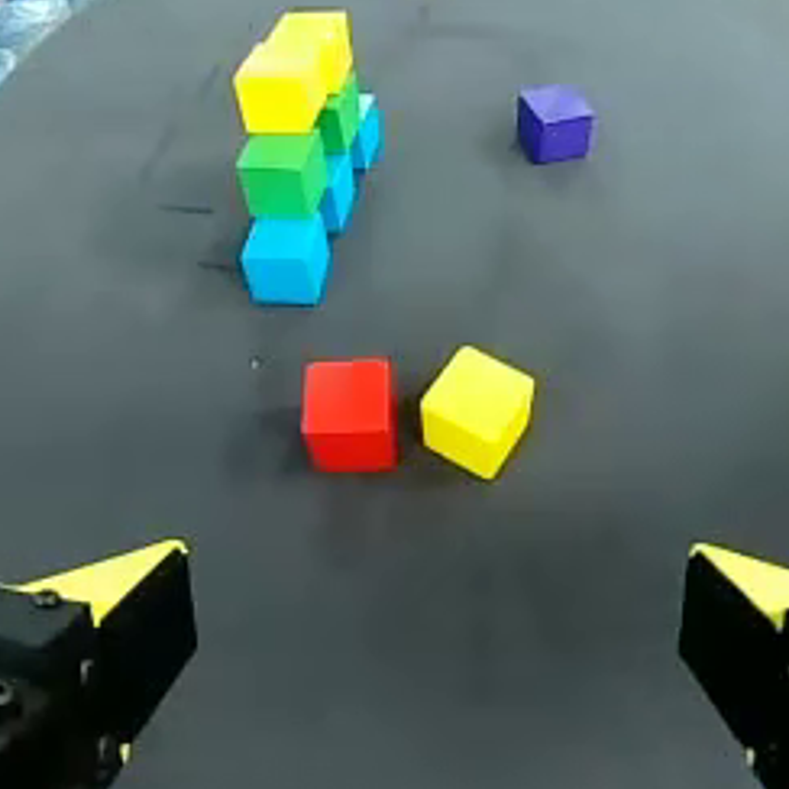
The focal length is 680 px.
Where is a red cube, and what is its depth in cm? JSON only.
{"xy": [350, 412], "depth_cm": 23.8}
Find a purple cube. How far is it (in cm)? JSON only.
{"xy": [551, 111], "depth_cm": 34.4}
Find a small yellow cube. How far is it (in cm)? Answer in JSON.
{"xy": [321, 30], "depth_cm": 29.0}
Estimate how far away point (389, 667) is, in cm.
20.5
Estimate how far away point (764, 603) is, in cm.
8.0
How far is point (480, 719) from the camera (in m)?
0.193
